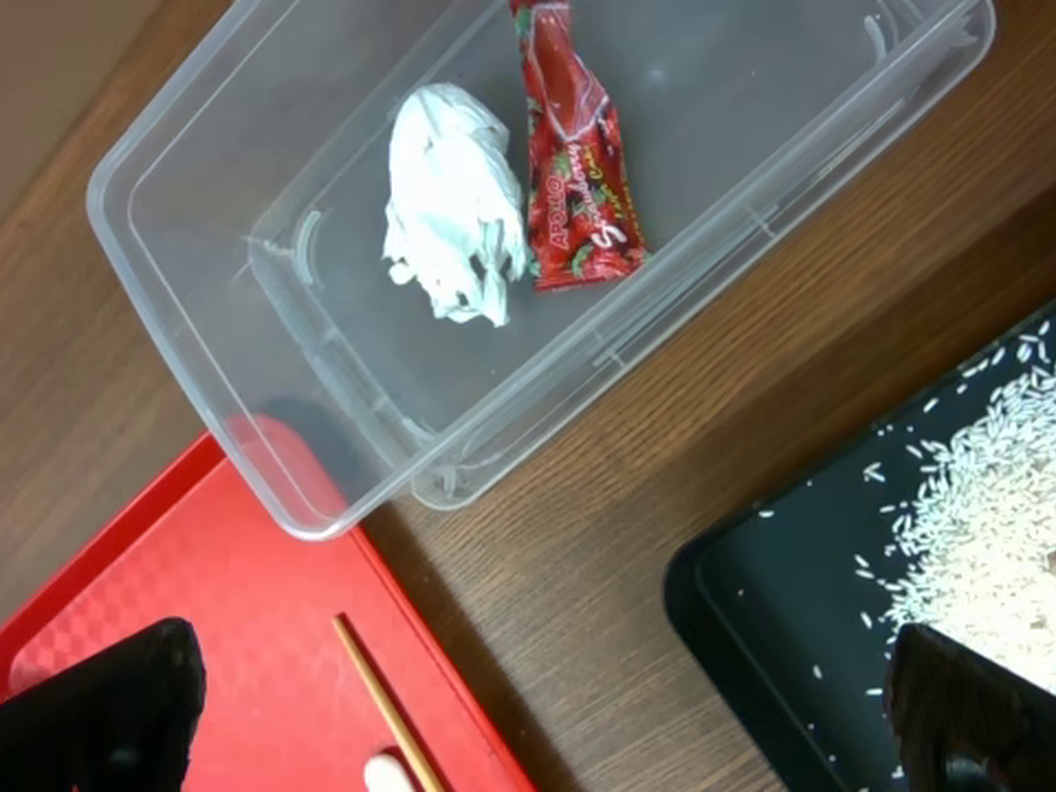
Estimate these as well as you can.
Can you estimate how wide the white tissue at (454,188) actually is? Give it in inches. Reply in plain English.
Measured across, the white tissue at (454,188) comes to 2.4 in.
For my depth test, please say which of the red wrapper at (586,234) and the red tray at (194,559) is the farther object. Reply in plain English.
Comparing the red tray at (194,559) and the red wrapper at (586,234), the more distant object is the red tray.
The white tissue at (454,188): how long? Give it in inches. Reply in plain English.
In real life, the white tissue at (454,188) is about 4.0 in long.
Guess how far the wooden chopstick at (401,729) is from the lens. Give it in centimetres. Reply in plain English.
The wooden chopstick at (401,729) lies at roughly 35.3 cm from the camera.
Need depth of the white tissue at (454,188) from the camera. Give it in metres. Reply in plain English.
The distance from the camera to the white tissue at (454,188) is 0.317 m.
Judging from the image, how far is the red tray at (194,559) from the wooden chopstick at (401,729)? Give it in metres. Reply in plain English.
The distance of the red tray at (194,559) from the wooden chopstick at (401,729) is about 0.150 m.
